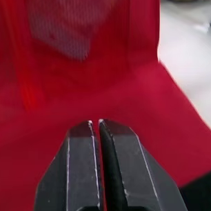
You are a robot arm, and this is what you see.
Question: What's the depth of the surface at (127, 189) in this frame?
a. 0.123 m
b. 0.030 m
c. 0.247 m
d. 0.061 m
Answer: d. 0.061 m

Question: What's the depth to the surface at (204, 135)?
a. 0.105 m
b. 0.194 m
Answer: b. 0.194 m

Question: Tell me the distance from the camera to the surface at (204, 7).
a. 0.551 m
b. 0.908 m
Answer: a. 0.551 m

